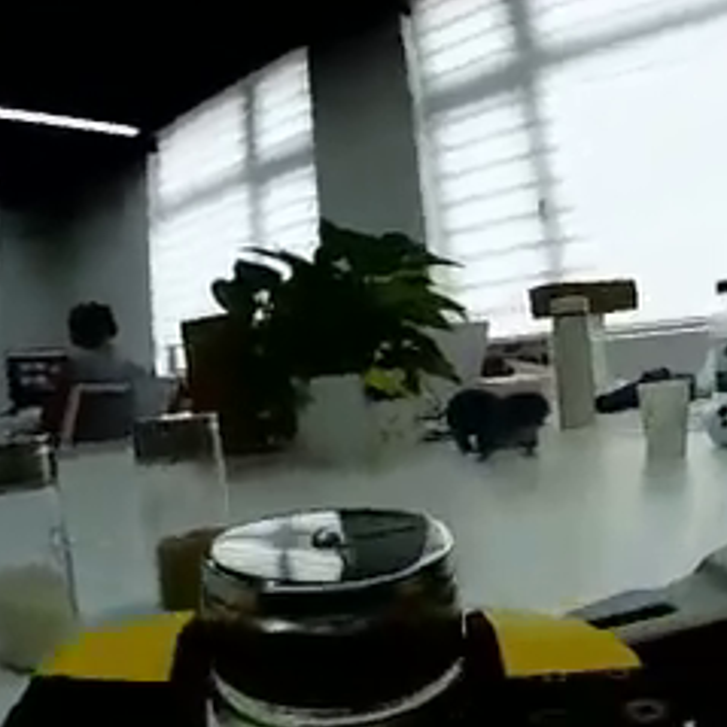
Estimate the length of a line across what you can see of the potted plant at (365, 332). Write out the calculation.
Physical size: about 37.1 cm
Opposite edges: (237, 379), (454, 301)
Size in pixels = sqrt((454 - 237)^2 + (379 - 301)^2) = 231 px
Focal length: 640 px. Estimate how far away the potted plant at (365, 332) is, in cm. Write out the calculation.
Depth = focal length * physical size / size in pixels = 640 * 37.1 / 231 = 102.8 cm
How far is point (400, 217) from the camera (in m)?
2.854
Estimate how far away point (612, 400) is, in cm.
117.0
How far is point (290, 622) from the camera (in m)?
0.088
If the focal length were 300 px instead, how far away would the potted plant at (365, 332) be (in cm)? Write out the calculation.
Depth = focal length * physical size / size in pixels = 300 * 37.1 / 231 = 48.2 cm
